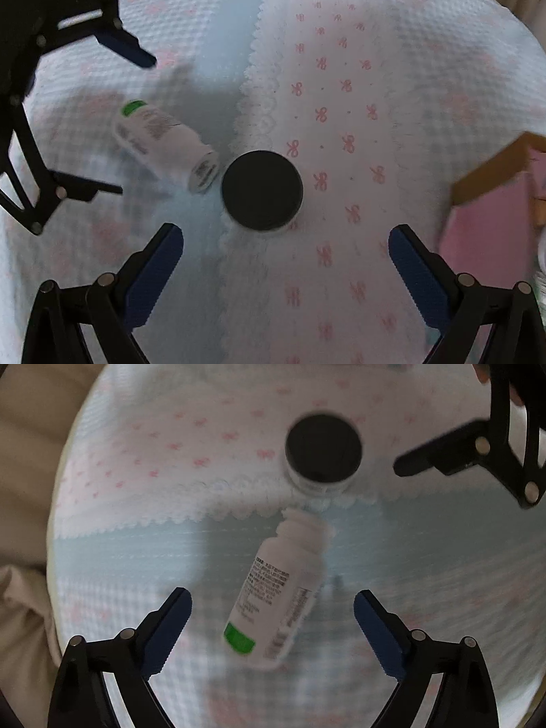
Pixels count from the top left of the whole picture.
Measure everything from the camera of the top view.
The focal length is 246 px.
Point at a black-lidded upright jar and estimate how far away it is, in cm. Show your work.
Location: (262, 190)
Endpoints: (220, 191), (303, 191)
Apparent span = 303 − 220 = 83 px
Actual span ≈ 5.2 cm
Distance from the camera = focal length × actual span ÷ apparent span = 246 × 5.2 ÷ 83 = 15.4 cm
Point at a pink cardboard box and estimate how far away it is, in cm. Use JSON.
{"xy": [484, 227], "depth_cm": 11.6}
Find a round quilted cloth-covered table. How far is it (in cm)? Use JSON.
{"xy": [424, 51], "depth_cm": 24.4}
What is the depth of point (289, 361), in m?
0.135
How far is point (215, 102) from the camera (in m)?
0.229
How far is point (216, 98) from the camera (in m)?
0.231
